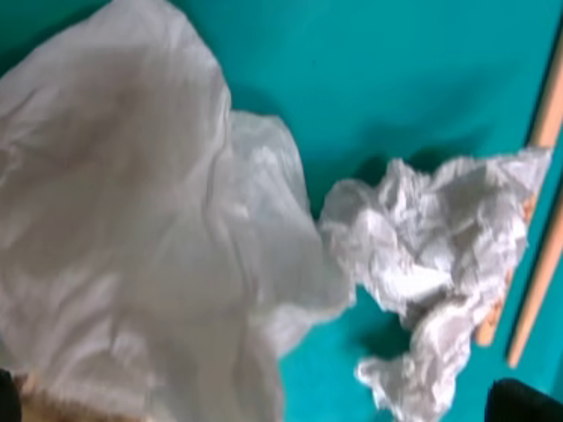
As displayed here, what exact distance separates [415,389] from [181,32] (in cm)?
13.9

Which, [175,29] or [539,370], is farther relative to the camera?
[539,370]

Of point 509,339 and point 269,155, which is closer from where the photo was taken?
point 269,155

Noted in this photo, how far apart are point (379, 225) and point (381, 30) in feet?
0.187

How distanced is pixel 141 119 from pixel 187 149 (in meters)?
0.014

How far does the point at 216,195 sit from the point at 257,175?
0.053ft

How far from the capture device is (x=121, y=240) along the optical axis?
0.115 meters

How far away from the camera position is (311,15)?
5.45 inches

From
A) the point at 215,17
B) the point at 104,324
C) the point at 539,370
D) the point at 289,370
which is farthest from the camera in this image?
the point at 539,370

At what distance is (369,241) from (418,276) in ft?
0.088

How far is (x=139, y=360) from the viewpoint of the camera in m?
0.110

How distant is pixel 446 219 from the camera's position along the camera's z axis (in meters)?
0.146

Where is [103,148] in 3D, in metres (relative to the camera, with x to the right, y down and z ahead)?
(-0.044, -0.016, 0.120)

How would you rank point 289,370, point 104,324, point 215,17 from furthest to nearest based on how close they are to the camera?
point 289,370
point 215,17
point 104,324

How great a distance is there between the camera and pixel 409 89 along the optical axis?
154mm

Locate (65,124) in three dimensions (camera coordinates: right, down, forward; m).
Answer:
(-0.055, -0.022, 0.122)

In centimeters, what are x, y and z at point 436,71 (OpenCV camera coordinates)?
(4.7, -4.2, 15.3)

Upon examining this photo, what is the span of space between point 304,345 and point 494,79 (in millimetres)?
116

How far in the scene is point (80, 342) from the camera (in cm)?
11.1

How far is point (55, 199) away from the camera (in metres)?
0.117

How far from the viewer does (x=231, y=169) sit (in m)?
0.130

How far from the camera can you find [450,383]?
187 mm
